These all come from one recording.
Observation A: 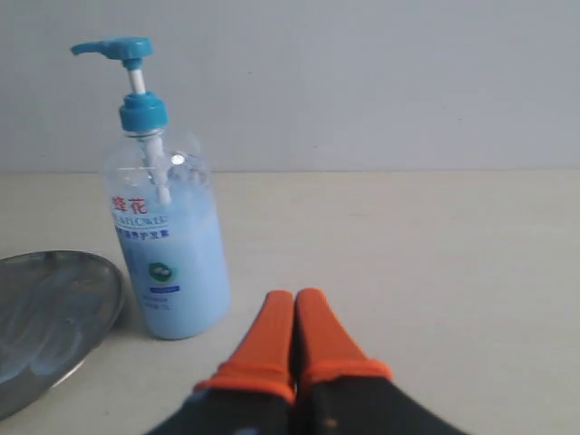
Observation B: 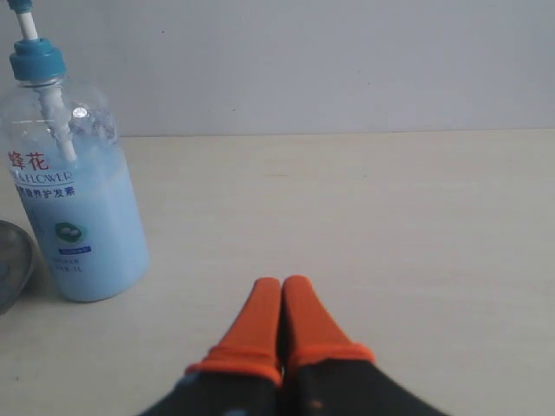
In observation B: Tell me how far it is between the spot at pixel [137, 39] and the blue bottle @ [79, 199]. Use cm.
37.6 centimeters
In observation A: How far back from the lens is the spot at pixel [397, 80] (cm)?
61.9 centimeters
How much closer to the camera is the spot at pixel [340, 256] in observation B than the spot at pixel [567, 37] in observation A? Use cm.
12.7 centimeters
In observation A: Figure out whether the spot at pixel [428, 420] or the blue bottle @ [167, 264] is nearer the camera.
the spot at pixel [428, 420]
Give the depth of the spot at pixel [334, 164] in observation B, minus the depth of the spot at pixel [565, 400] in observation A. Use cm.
27.2 centimeters
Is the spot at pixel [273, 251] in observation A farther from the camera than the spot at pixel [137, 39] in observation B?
no
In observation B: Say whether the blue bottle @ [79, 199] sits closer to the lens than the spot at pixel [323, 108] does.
yes
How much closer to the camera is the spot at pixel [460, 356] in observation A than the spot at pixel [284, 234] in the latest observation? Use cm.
9.7 centimeters
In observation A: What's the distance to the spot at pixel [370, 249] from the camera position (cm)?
51.2 centimeters
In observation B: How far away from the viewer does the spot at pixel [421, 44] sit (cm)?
59.9 centimeters
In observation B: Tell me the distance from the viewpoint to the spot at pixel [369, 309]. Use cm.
36.3 centimeters
